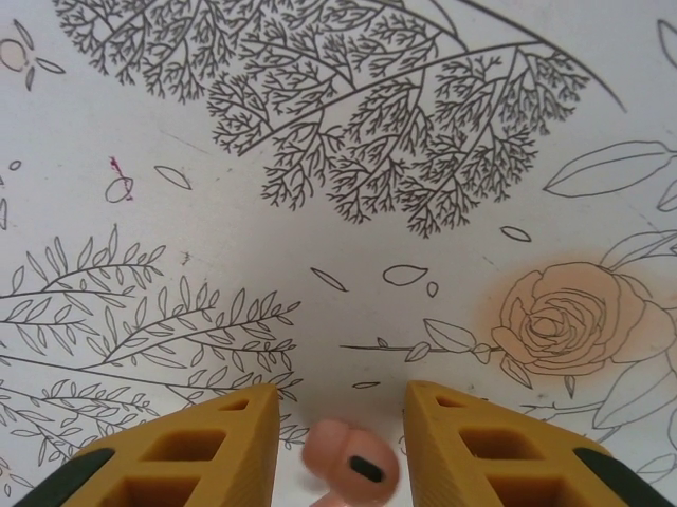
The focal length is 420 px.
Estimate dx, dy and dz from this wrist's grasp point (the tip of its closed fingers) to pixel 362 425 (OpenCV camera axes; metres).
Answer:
(0.005, 0.006, 0.004)

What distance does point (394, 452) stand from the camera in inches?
3.80

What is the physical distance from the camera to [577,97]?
0.227 ft

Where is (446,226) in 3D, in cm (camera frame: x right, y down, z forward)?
(2.0, -0.5, 7.9)

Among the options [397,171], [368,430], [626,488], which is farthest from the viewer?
[368,430]

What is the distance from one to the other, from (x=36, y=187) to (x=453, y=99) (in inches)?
3.32

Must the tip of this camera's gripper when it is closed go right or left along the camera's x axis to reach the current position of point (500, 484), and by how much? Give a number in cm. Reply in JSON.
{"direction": "right", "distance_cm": 2.2}

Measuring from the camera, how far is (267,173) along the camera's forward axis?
7.9 cm

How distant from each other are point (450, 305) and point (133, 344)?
0.07 m

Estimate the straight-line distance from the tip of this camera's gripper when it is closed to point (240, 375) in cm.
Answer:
2.4

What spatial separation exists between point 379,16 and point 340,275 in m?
0.05

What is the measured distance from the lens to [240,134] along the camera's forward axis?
77mm

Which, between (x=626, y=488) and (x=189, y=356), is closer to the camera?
(x=626, y=488)

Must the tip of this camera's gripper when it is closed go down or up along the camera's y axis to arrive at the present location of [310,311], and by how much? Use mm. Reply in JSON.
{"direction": "up", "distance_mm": 22}

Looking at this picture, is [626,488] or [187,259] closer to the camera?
[626,488]

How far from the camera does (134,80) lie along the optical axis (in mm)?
76

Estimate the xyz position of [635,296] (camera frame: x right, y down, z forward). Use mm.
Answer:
(57, 8, 80)

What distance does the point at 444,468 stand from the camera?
6.2 cm

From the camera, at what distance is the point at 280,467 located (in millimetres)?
105

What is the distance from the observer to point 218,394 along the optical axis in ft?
0.32

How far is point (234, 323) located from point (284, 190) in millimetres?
32

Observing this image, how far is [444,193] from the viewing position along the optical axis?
7.7 centimetres

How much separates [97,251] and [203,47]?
0.159 ft

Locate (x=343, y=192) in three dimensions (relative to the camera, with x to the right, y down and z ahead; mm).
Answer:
(1, -11, 79)

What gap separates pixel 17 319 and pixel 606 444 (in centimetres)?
13.8

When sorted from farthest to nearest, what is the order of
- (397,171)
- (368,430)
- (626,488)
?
(368,430), (397,171), (626,488)
